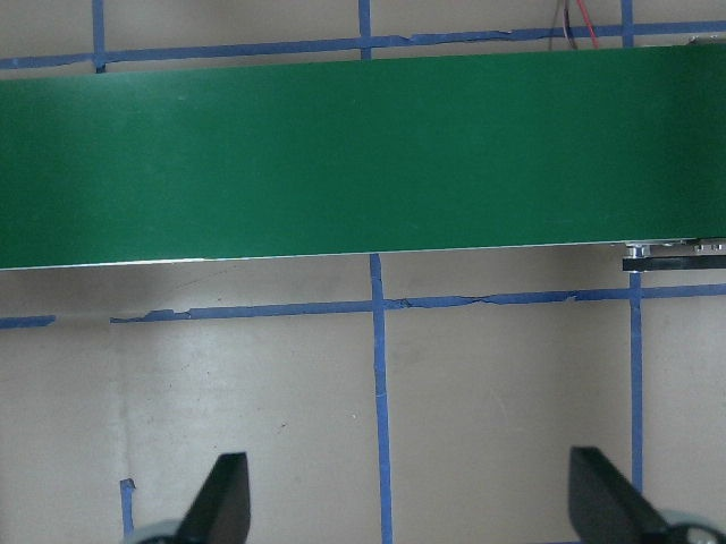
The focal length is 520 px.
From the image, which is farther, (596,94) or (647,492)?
(647,492)

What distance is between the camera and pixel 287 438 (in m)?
0.499

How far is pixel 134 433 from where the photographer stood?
0.500m

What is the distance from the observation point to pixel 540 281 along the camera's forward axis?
1.600ft

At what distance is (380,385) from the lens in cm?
49.5

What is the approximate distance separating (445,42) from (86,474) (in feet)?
1.729

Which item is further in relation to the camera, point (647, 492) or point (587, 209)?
point (647, 492)

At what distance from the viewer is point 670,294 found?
48.8 cm

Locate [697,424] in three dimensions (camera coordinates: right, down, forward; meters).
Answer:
(0.313, 0.146, 0.496)

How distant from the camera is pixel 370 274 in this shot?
48.8 cm

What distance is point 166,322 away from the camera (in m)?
0.492

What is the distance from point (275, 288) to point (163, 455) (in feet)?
0.635

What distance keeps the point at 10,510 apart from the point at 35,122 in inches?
14.65

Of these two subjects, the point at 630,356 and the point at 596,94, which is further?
the point at 630,356

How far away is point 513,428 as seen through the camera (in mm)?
497

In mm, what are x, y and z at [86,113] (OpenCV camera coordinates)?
(-220, -123, 410)

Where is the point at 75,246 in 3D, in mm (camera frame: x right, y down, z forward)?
(-231, -19, 414)

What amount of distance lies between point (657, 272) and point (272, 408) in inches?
15.03

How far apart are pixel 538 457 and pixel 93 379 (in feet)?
1.406

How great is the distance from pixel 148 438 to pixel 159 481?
0.044 meters

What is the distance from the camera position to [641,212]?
41.1 centimetres
